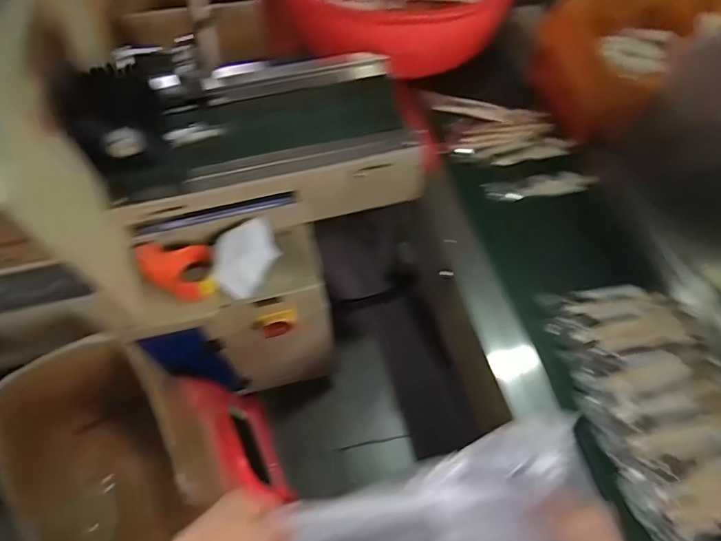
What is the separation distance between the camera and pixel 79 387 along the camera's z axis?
35.91 inches

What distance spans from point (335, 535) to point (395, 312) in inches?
40.19

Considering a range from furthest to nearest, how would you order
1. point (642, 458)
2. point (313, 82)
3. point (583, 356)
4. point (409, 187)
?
point (313, 82) > point (409, 187) > point (583, 356) > point (642, 458)

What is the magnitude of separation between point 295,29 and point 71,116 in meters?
0.570

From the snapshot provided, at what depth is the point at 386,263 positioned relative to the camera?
4.821ft

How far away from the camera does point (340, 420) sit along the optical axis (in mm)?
1402

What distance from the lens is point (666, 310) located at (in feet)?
2.800

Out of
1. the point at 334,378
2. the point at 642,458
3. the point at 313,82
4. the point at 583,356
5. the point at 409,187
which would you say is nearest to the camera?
the point at 642,458

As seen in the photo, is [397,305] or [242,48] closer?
[242,48]

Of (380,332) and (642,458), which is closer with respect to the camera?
(642,458)

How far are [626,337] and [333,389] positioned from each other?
2.717 ft

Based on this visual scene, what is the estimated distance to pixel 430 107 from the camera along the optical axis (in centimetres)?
104.4

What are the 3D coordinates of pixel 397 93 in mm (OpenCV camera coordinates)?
(85, -398, 1073)

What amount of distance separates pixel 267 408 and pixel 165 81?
88.6 cm

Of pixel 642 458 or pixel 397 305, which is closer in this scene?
pixel 642 458

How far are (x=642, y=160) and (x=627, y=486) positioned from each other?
2.235ft

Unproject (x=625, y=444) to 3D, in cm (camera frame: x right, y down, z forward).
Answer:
(40.3, 26.6, 72.5)

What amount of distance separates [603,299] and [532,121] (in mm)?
435

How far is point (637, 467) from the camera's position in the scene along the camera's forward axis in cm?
71.4

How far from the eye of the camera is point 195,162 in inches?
45.10

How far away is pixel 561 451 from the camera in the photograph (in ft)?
1.913

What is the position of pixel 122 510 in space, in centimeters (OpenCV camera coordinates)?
(-42.9, 43.2, 85.7)

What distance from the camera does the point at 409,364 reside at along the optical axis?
1499 millimetres
